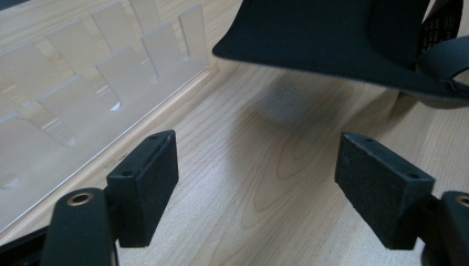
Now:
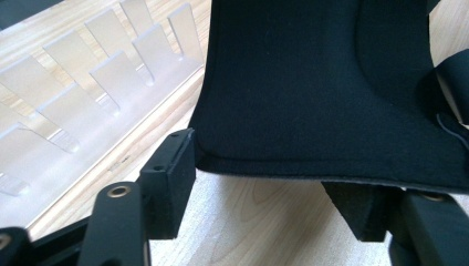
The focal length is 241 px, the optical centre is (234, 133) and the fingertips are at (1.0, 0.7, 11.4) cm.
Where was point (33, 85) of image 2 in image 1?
[29, 72]
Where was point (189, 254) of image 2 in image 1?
[187, 260]
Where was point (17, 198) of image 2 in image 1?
[5, 191]
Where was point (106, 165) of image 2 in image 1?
[102, 162]
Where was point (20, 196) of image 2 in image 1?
[9, 189]
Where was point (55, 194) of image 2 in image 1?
[46, 189]
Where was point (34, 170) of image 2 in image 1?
[26, 162]
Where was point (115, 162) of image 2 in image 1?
[112, 159]
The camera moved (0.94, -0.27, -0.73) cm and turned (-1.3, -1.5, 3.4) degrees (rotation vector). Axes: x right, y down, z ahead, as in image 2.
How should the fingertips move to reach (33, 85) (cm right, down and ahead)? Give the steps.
Same point in image 1: (29, 72)
Lens distortion: small
Without the rotation = (29, 72) rotated by (1.3, 1.5, -3.4) degrees = (35, 79)
Shift in y = 79 - 85 = -6 px, too small to triangulate
Estimated depth ≈ 17.4 cm
Right of the camera ≈ -14.7 cm
Down from the camera ≈ -3.5 cm
Offset = (right, down, depth) - fingertips = (-14.7, -3.5, 17.4) - (1.0, 0.7, 11.4) = (-15.7, -4.2, 6.0) cm
Would the fingertips close on that exact spot? no
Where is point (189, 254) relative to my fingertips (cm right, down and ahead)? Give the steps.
Same point in image 1: (187, 260)
Lens distortion: small
Without the rotation = (187, 260) rotated by (1.3, 1.5, -3.4) degrees = (201, 255)
Shift in x = 201 - 189 = 12 px
Pixels from centre = 201 - 234 = -33 px
Depth = (focal length × move right - pixels from centre × move ahead) / shift = (241 × 0.94 - (-33) × (-0.73)) / 12 = (226.54 - 24.09) / 12 = 202.45 / 12 = 16.9 cm
Right of the camera = (x - centre x) × depth / focal length = (189 - 234) × 16.9 / 241 = -3.2 cm
Down from the camera = (y - centre y) × depth / focal length = (254 - 133) × 16.9 / 241 = 8.5 cm
Offset = (right, down, depth) - fingertips = (-3.2, 8.5, 16.9) - (1.0, 0.7, 11.4) = (-4.2, 7.8, 5.5) cm
Would the fingertips close on that exact spot? no
